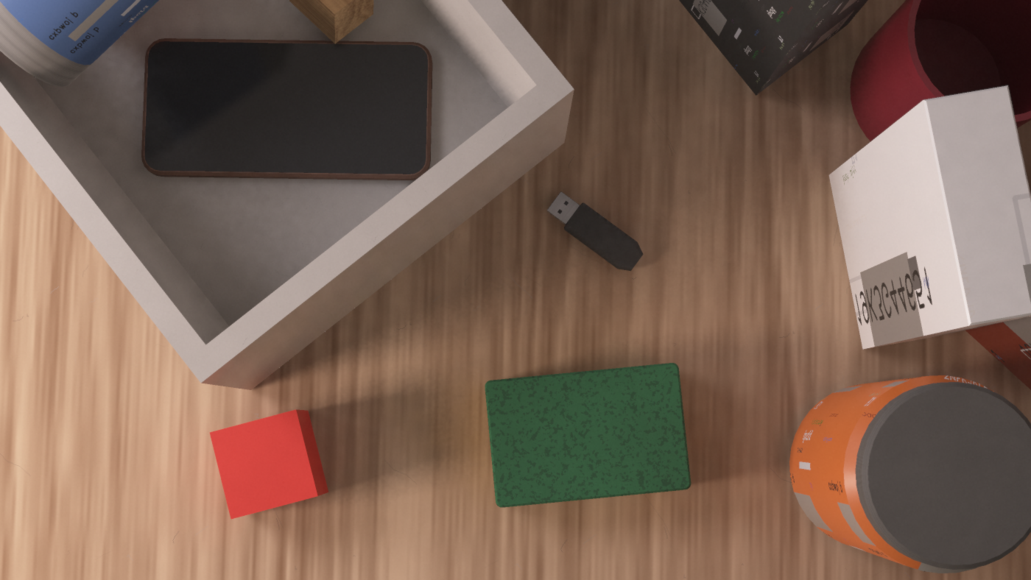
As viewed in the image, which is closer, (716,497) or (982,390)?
(982,390)

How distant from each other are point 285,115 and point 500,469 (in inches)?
8.13

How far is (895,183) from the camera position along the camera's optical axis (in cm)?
63.7

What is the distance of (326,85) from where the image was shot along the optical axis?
0.74m

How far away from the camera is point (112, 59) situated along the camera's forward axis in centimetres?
75.5

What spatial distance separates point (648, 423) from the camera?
0.71 metres

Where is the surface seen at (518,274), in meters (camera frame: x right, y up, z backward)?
(0.002, 0.008, -0.748)

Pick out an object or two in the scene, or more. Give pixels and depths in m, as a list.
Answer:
- sponge (587, 435): 0.705 m
- block (269, 463): 0.698 m

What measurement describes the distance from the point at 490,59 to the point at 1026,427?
28.8 centimetres

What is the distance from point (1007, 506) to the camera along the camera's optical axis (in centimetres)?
59.3

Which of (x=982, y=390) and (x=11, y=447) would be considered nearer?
(x=982, y=390)

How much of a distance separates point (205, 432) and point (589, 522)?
19.5cm

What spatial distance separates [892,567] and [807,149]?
212mm

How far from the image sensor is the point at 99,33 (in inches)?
25.33

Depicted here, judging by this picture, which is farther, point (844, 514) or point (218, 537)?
point (218, 537)

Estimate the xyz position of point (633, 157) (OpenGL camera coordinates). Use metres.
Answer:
(0.060, 0.067, -0.754)

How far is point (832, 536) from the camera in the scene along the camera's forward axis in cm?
71.5

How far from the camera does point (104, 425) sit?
2.431ft
